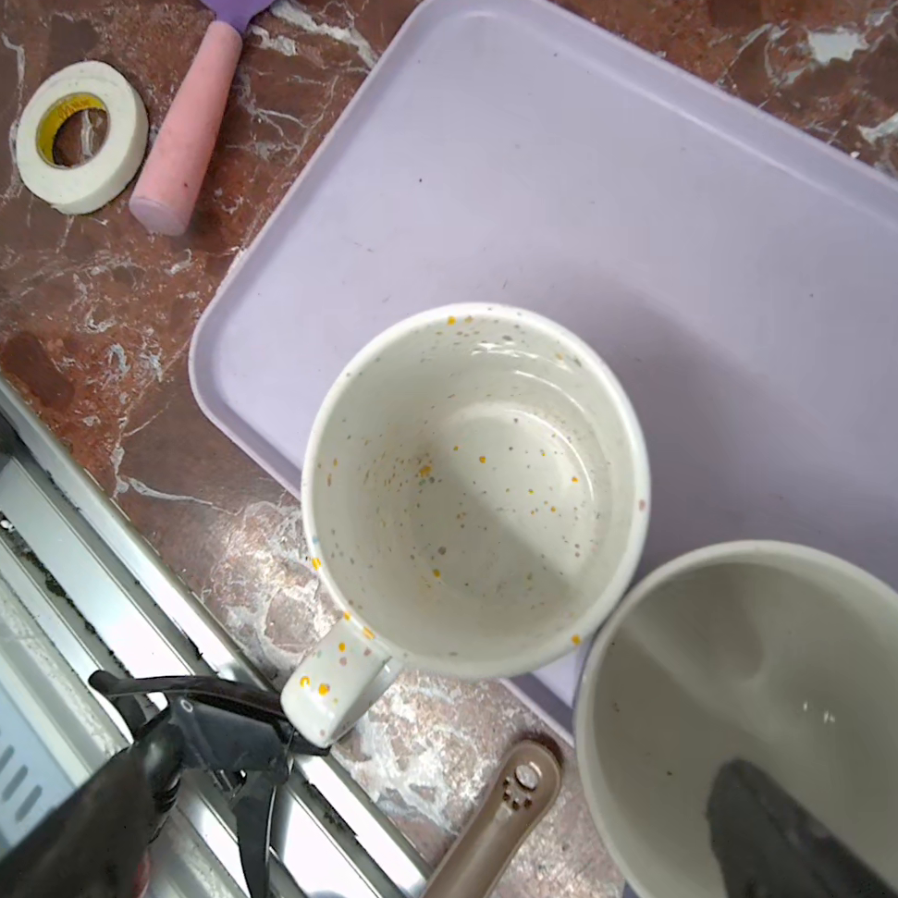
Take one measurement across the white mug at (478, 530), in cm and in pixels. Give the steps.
True size ≈ 8.6 cm
Edge pixels: (303, 514), (641, 546)
Size in the image = √((641 - 303)² + (546 - 514)²) = 340 px
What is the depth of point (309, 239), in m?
0.289
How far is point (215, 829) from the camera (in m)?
0.258
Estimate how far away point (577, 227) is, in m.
0.261
